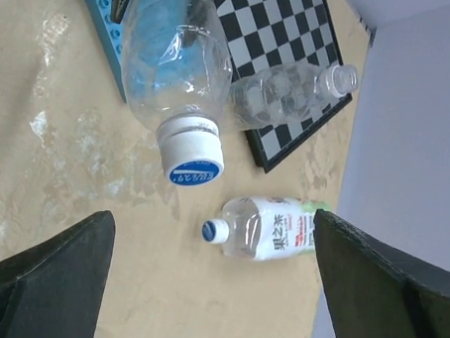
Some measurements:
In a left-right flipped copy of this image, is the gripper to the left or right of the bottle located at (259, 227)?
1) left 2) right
2)
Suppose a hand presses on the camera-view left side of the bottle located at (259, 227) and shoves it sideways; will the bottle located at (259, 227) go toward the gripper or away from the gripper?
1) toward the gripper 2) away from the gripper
2)
